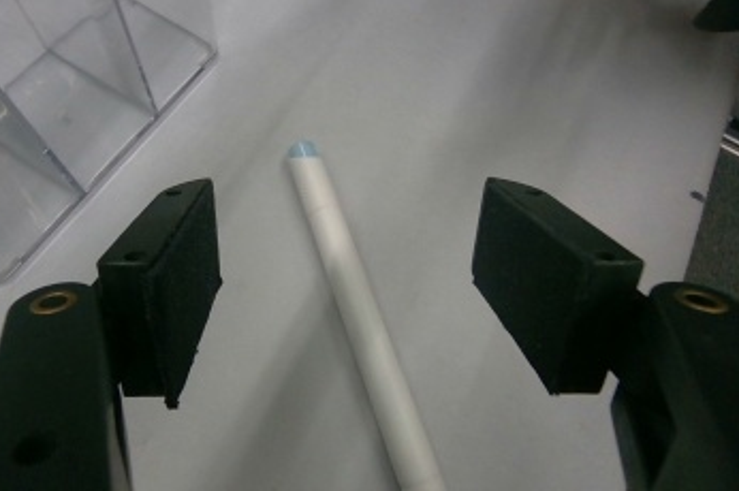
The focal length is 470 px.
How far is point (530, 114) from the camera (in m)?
0.201
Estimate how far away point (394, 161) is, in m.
0.187
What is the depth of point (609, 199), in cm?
18.8
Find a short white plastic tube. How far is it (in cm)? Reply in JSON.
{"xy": [409, 447], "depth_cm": 13.7}
